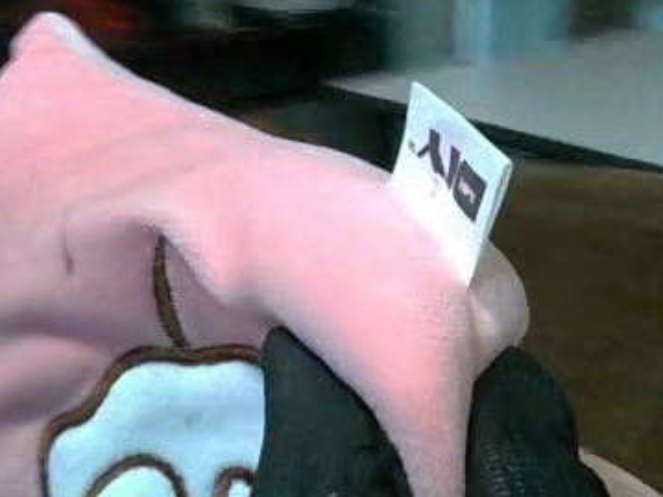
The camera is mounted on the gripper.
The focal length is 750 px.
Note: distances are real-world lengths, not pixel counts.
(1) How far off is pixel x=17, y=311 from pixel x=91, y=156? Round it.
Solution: I get 3 cm.
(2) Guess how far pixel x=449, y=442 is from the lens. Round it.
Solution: It's roughly 7 cm from the lens.
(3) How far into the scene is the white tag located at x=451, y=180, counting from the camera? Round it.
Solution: The camera is 8 cm from the white tag located at x=451, y=180.
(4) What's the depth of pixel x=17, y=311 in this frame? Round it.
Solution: Close to 14 cm.
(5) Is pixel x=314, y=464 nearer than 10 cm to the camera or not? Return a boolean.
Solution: true
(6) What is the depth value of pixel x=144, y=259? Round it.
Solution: It's about 12 cm away.
